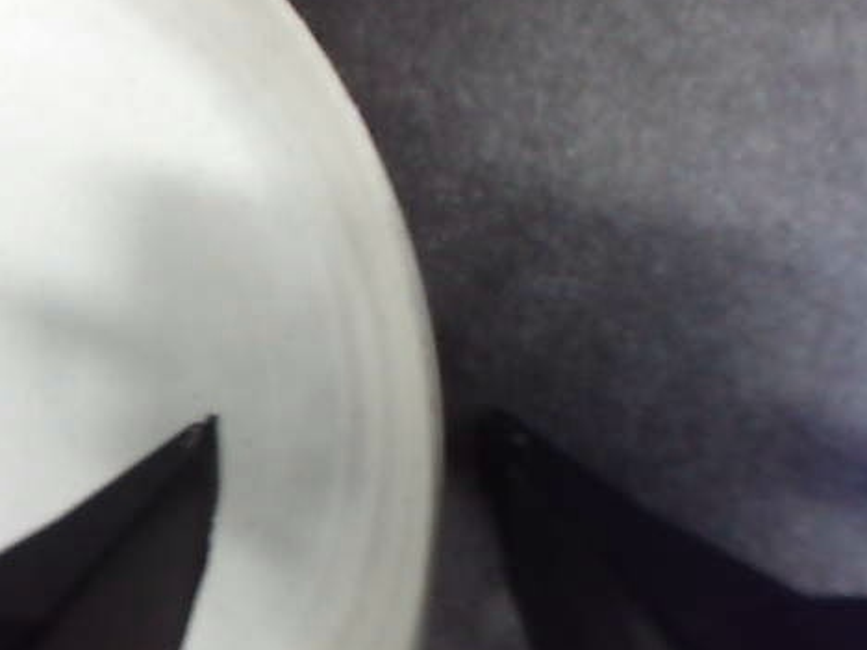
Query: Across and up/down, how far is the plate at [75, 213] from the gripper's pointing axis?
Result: left by 0.051 meters; up by 0.028 meters
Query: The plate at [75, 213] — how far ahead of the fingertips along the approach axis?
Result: 0.033 meters
